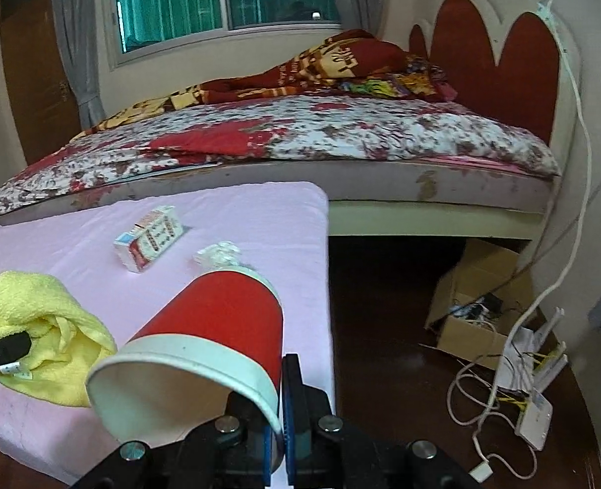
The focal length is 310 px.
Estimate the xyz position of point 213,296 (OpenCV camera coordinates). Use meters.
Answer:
(-0.033, 0.019, 0.111)

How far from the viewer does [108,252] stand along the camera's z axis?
440mm

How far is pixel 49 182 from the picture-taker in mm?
638

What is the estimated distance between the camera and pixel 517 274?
793 mm

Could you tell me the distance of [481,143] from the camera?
2.068 ft

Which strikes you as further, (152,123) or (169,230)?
(152,123)

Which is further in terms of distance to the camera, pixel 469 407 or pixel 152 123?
pixel 152 123

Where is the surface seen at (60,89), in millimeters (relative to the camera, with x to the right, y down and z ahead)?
(-1759, -1280, 1563)

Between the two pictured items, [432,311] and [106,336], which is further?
[432,311]

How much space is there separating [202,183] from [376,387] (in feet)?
2.089

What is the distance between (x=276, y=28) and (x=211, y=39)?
426 mm

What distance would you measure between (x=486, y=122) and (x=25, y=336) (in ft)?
3.007

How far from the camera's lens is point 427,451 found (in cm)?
5.8

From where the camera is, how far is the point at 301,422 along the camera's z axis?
0.246ft

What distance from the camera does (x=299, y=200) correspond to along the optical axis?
52.7 centimetres

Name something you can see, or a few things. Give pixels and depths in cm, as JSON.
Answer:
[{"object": "red paper cup", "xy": [220, 324], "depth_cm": 9.3}, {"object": "cardboard box", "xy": [476, 309], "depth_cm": 80.9}, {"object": "crumpled white tissue", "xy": [218, 254], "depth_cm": 32.3}, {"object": "bed", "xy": [320, 135], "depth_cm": 63.7}, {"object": "small printed carton", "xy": [151, 240], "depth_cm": 40.5}]

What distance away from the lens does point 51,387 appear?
4.78 inches

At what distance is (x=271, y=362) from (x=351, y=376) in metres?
0.694
